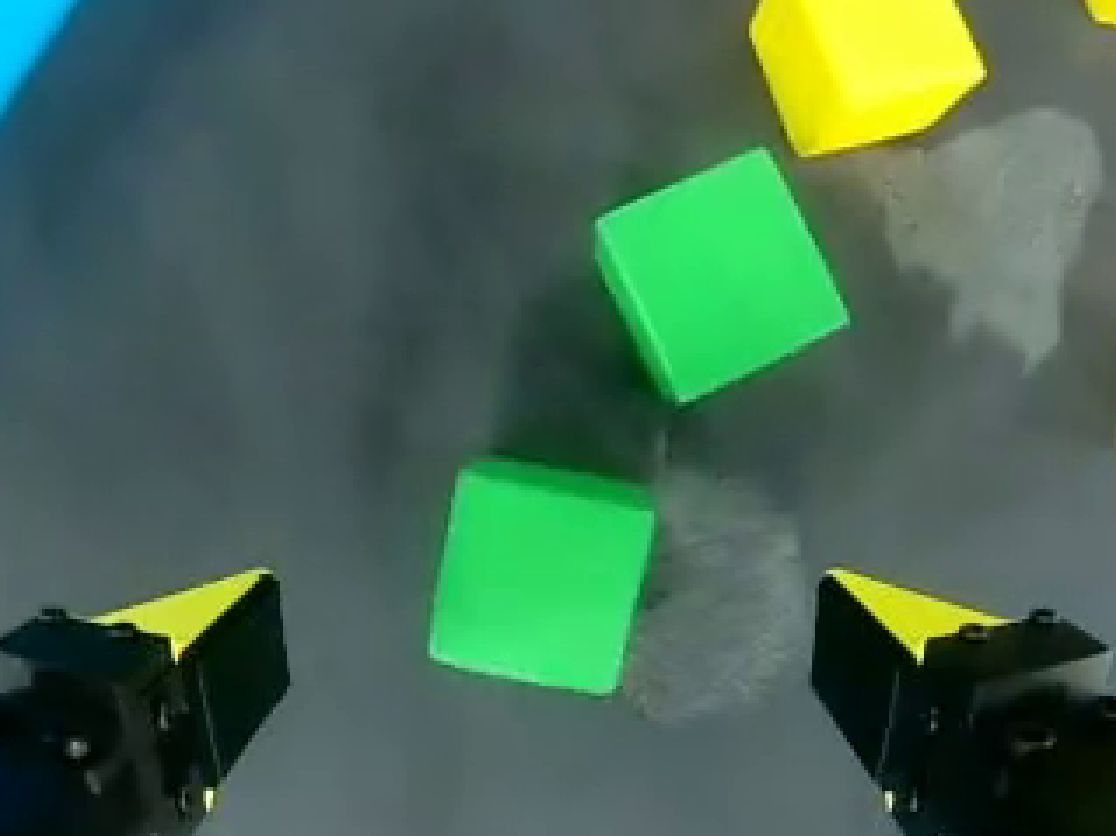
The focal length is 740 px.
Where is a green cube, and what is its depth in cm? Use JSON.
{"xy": [711, 264], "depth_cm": 10.4}
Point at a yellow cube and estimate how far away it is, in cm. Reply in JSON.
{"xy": [858, 33], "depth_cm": 10.6}
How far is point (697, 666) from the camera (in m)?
0.124
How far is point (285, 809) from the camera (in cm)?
12.6
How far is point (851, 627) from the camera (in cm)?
9.0
